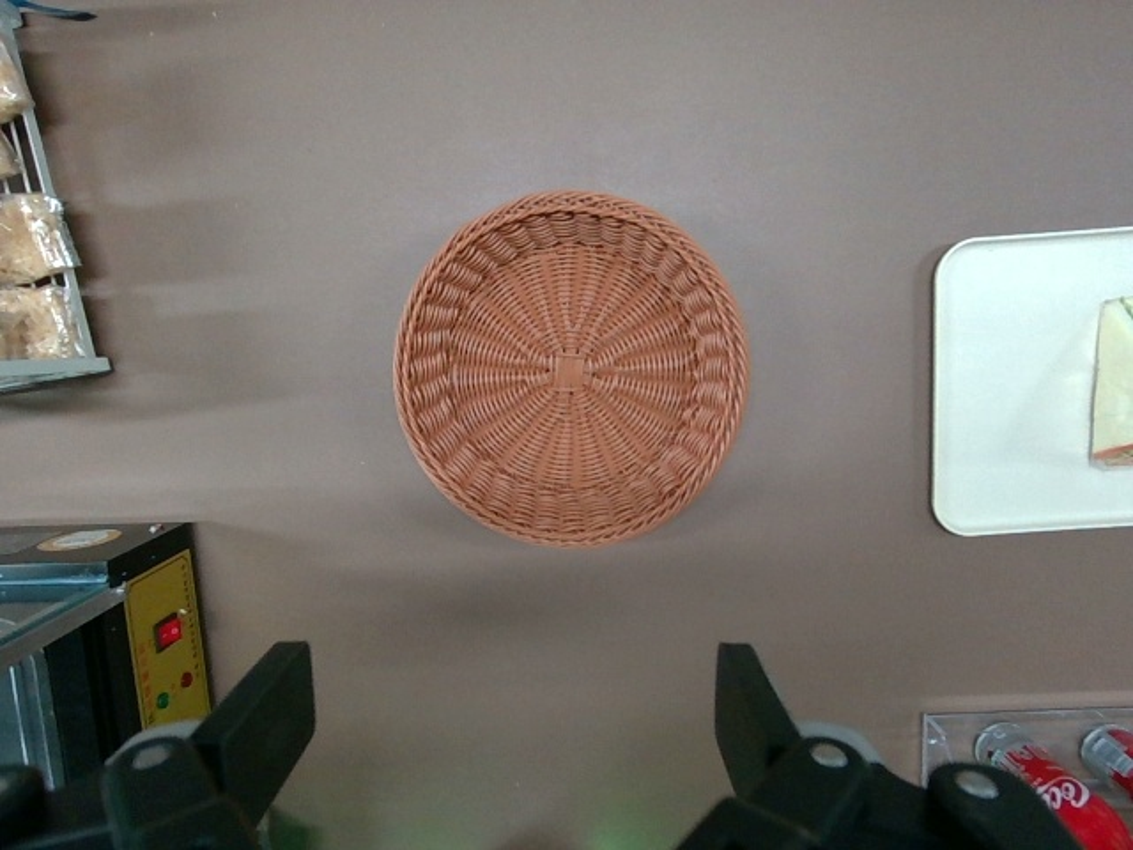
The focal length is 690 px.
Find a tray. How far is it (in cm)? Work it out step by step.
Location: (1017, 381)
Opposite edges: (1031, 234), (1031, 532)
Span in pixels = 532 - 234 = 298 px
Actual span: about 26.6 cm
Distance from the camera = focal length * actual span / span in pixels = 690 * 26.6 / 298 = 61.6 cm
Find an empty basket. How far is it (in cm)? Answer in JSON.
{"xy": [567, 369], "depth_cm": 60.8}
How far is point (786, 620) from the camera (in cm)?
65.0
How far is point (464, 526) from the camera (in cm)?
64.6
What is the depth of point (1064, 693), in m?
0.653
